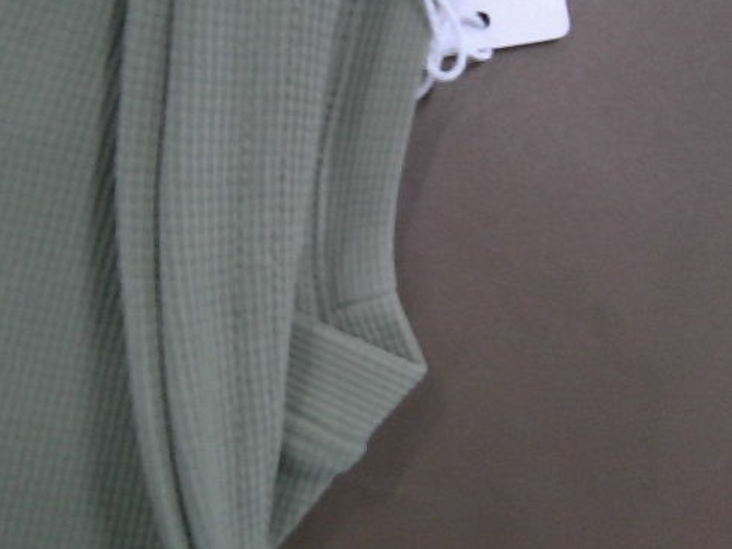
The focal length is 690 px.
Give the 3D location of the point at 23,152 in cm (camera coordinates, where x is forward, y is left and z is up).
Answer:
(13.0, 6.4, 2.3)

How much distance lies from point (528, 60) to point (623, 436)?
3.53 inches

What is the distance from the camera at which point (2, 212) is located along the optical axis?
131 mm

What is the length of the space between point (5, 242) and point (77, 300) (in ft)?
0.055

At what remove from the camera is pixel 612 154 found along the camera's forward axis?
0.513 ft

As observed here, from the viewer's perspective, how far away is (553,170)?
0.155m

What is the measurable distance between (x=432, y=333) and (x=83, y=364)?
71 mm

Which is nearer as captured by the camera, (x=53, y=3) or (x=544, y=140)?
(x=53, y=3)

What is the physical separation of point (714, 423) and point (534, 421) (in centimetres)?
4.6

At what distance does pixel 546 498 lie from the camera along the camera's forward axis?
0.161m

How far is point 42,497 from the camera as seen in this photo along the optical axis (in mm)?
137

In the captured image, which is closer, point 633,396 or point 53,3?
point 53,3

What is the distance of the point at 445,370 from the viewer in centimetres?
15.4

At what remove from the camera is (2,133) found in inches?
5.11

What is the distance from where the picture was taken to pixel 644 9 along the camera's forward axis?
0.155 meters

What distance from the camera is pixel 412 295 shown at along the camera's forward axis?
0.152 metres

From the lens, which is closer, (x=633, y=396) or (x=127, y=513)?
(x=127, y=513)

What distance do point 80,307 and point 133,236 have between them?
0.059 ft

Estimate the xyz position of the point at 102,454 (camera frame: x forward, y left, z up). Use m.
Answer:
(0.138, 0.051, -0.035)

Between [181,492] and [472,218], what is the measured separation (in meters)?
0.081

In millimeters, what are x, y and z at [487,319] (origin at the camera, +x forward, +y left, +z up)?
(155, -27, -10)
